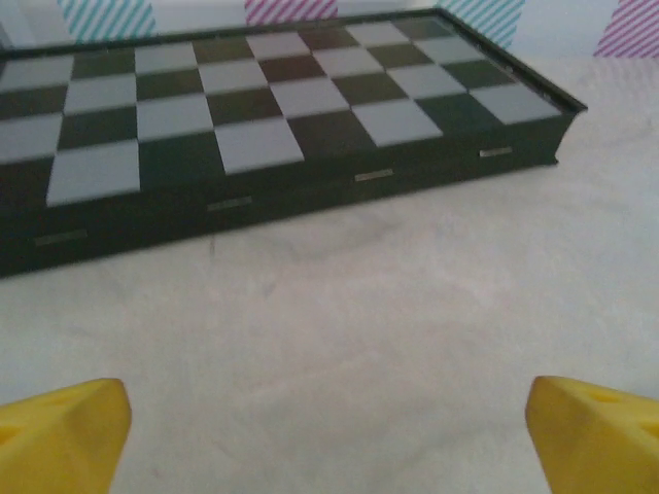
> Checking: how far is the spot at (x=59, y=392) from my camera right now, in mm? Answer in JSON.
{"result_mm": 84}
> i need the depth for the spot at (x=83, y=272)
Report lengths in mm. Answer in JSON.
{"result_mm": 203}
> What's the straight distance from the spot at (x=137, y=289) over to the spot at (x=143, y=290), in mm? Answer in JSON.
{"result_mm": 3}
